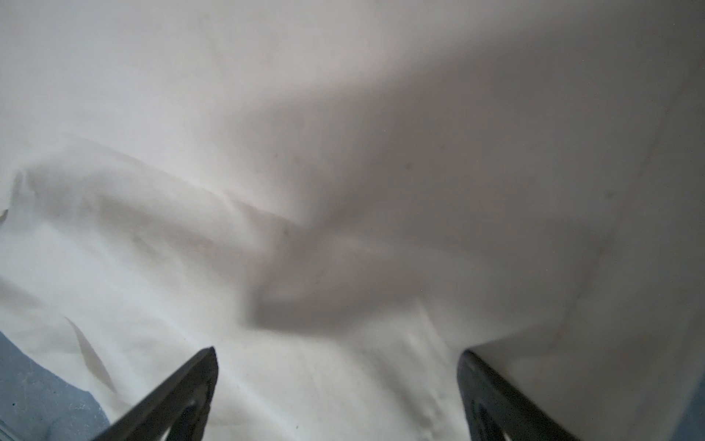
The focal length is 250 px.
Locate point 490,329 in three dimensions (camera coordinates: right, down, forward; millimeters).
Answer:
(56, 38, 92)

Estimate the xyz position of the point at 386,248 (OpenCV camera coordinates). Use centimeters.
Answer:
(1.9, 1.1, 10.2)

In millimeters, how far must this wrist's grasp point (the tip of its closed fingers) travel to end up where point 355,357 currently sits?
28

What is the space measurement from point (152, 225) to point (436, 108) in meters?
0.131

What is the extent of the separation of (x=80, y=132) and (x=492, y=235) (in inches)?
7.65

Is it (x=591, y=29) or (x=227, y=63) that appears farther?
(x=227, y=63)

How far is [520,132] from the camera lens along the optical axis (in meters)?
0.078

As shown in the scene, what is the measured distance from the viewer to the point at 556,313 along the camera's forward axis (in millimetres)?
83

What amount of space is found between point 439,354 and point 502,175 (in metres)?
0.070

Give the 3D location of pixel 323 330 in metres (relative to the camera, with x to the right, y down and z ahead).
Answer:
(-0.009, 0.052, 0.123)

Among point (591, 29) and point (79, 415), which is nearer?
point (591, 29)

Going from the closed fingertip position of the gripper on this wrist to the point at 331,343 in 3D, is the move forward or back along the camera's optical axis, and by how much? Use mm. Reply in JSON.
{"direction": "forward", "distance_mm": 28}

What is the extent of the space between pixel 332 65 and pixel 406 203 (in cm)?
5.5

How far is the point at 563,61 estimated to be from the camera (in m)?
0.071

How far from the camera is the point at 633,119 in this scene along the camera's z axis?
0.068 meters

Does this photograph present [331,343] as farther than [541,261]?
Yes

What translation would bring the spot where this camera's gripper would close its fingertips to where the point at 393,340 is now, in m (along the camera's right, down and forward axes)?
(0.024, -0.001, 0.015)

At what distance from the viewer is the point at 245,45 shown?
94 mm

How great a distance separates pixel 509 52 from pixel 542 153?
0.101 ft

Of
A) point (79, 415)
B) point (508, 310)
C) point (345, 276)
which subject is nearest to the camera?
point (508, 310)

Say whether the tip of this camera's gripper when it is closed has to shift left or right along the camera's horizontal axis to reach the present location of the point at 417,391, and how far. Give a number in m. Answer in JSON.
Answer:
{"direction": "right", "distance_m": 0.035}

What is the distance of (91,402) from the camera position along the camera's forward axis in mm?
252

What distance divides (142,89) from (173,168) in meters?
0.033

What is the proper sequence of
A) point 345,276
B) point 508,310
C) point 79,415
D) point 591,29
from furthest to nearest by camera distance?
point 79,415 > point 345,276 > point 508,310 > point 591,29

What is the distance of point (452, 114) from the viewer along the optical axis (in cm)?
8.3

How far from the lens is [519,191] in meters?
0.081

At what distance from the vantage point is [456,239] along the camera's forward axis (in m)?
0.091
